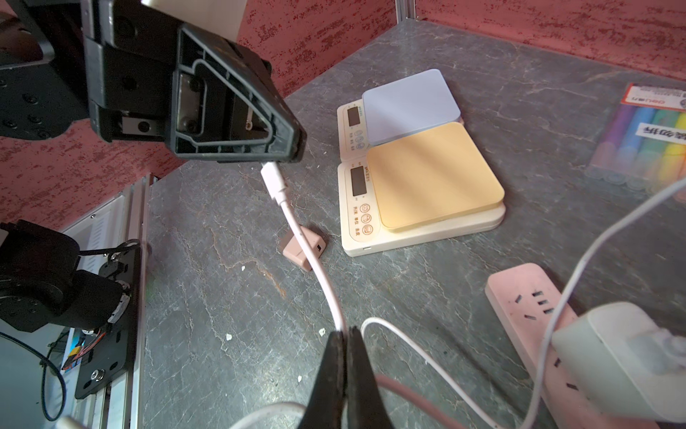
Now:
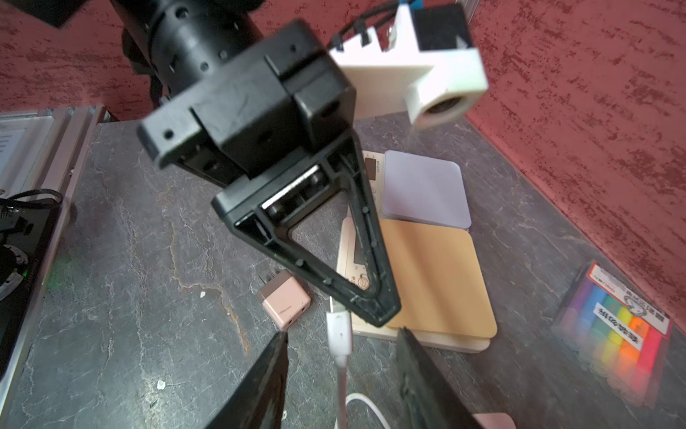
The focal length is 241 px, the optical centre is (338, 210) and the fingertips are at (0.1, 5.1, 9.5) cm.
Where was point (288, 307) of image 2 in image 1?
[303, 249]
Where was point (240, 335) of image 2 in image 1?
[276, 286]
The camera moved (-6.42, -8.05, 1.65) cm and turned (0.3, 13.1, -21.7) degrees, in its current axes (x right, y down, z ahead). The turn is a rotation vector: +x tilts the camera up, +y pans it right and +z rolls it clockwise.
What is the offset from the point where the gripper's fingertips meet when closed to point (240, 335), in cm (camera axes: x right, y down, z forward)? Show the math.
Same point in image 1: (276, 286)
Lens distortion: small
Without the rotation = (276, 286) rotated by (-0.3, -13.1, 21.7) degrees = (186, 253)
Shift in y = 253 - 335 = -82 px
Pixels from centre = 253 - 210 = 43 px
Depth = (focal length · move down - pixels from centre · move ahead) / shift = (241 · (-8.05) - 43 · 1.65) / (-82) = (-1940.05 - 70.95) / (-82) = -2011 / (-82) = 24.5 cm
Right of the camera ≈ -10.0 cm
Down from the camera ≈ 11.9 cm
Offset = (right, down, depth) - fingertips = (-10.0, 11.9, 24.5) - (0.1, 5.1, 9.5) = (-10.1, 6.8, 15.0) cm
Between the fingers? no
